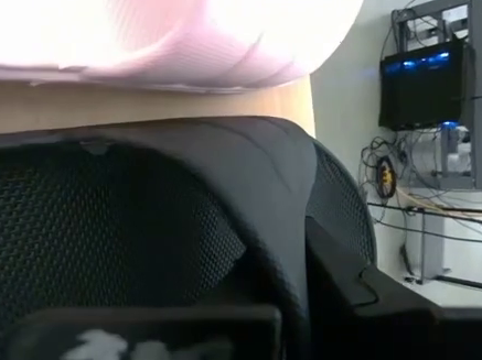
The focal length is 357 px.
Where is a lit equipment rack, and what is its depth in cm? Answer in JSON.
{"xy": [427, 82], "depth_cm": 211.4}
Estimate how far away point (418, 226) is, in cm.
256.0
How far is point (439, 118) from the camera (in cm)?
208.2
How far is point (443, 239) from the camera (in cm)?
272.8
